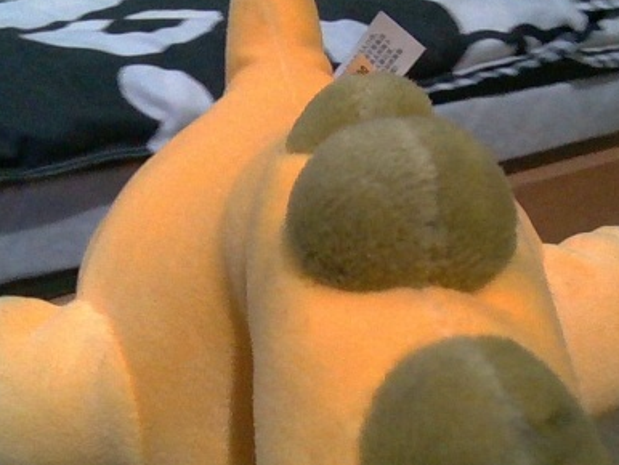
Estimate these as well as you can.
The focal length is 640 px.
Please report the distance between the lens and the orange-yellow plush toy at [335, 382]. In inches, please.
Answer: The distance from the camera to the orange-yellow plush toy at [335, 382] is 2 in.
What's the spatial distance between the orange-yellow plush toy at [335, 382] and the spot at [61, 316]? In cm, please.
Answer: Measured in 3D, the distance from the orange-yellow plush toy at [335, 382] to the spot at [61, 316] is 9 cm.
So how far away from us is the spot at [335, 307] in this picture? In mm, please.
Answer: The spot at [335, 307] sits 64 mm from the camera.
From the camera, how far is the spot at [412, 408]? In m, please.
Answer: The estimated depth of the spot at [412, 408] from the camera is 0.05 m.
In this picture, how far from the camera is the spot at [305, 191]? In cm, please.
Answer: The camera sees the spot at [305, 191] at a depth of 7 cm.
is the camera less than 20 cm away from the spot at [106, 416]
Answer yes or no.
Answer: yes
